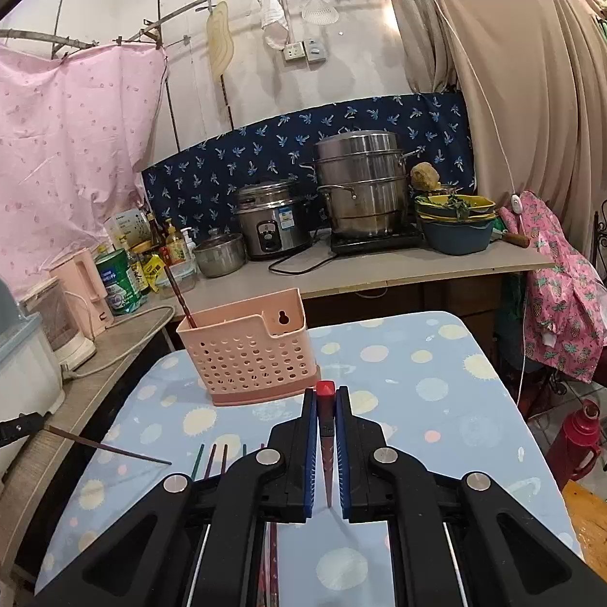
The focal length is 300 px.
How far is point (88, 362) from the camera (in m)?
0.55
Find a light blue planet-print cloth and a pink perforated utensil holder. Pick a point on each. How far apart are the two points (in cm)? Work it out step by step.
Light blue planet-print cloth: at (417, 374), depth: about 43.8 cm
Pink perforated utensil holder: at (251, 351), depth: about 41.4 cm
Difference in the image plane: about 24.7 cm
Depth difference = 43.8 - 41.4 = 2.4 cm
Straight-line distance = sqrt(difference in the image plane^2 + depth difference^2) = sqrt(24.7^2 + 2.4^2) = 24.8 cm
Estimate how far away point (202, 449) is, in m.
0.38
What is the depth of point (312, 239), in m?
1.07
